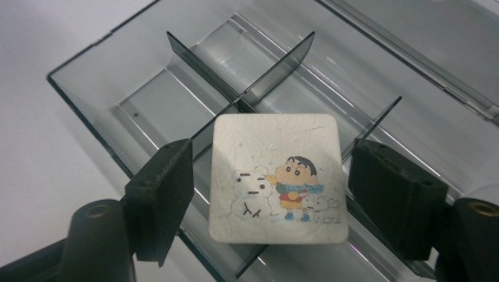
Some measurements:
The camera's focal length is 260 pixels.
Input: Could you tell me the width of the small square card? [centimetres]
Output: 4.8
